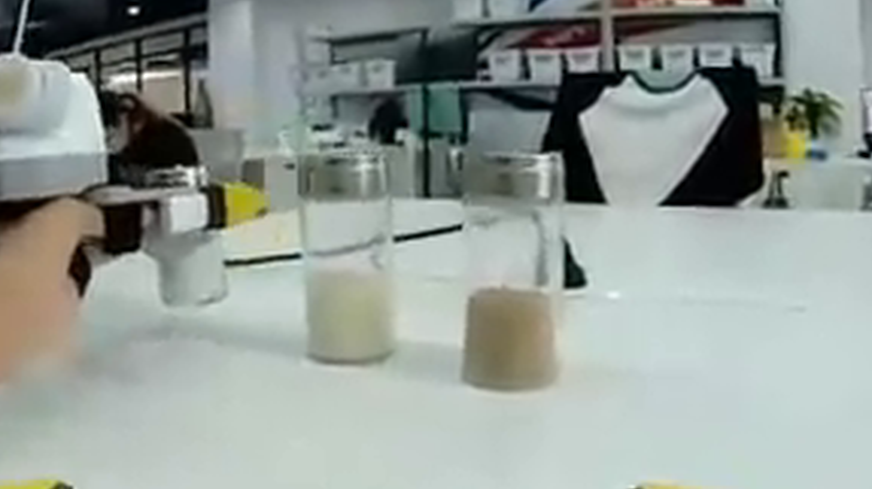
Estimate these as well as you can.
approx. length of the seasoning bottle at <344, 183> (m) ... 0.122
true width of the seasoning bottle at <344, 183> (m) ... 0.051
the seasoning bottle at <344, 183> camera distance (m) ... 0.358
